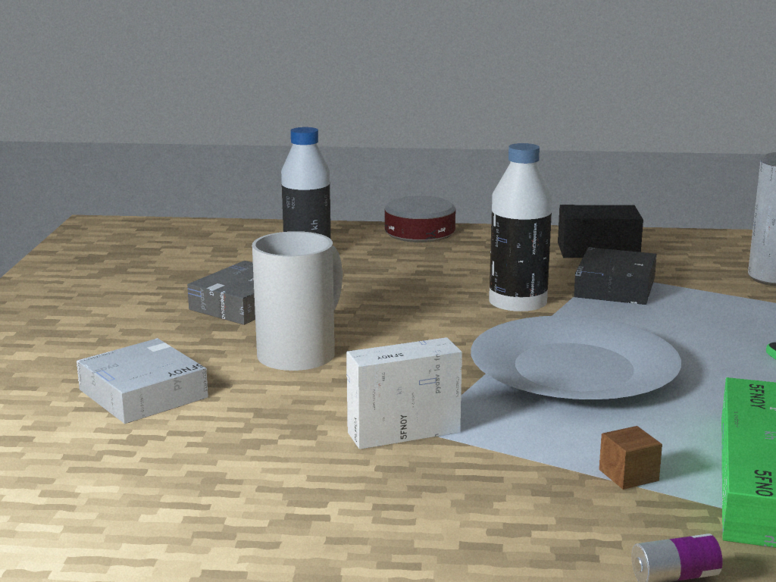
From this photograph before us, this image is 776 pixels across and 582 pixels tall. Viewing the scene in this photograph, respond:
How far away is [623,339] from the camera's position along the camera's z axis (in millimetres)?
1081

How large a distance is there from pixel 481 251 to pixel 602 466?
51.8 cm

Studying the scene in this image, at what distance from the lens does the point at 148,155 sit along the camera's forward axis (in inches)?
216.84

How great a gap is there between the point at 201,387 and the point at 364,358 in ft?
0.552

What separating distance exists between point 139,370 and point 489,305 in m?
0.382

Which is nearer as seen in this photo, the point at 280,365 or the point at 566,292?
the point at 280,365

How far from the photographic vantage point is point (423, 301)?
120.3 centimetres

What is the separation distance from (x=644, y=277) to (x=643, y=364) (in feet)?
0.569

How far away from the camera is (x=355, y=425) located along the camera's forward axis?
0.907 metres

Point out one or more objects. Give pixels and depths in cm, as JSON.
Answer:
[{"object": "box", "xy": [615, 276], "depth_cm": 119.1}, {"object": "block", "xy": [630, 457], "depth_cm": 83.9}]

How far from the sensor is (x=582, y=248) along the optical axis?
1.325 meters

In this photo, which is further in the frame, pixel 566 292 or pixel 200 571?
pixel 566 292

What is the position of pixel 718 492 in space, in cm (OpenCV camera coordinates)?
(23.7, 14.4, 84.4)

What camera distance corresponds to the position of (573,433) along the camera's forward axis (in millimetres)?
930

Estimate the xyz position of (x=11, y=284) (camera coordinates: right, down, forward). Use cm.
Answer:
(-40.0, -0.7, 125.1)

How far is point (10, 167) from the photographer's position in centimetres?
530.1

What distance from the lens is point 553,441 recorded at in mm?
917
